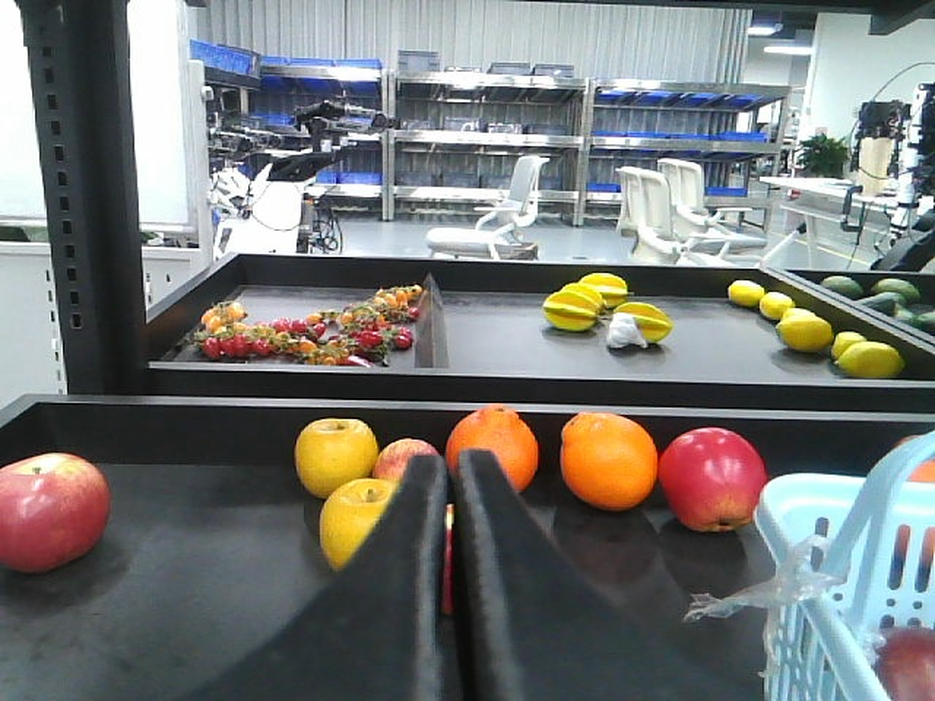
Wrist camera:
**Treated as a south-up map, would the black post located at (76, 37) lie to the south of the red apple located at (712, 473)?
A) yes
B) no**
A

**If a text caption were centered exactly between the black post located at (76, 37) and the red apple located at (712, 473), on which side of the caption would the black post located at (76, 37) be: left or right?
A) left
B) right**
A

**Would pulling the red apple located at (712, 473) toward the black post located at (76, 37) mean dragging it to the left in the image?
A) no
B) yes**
B

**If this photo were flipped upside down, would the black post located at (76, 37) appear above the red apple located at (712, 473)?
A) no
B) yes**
A

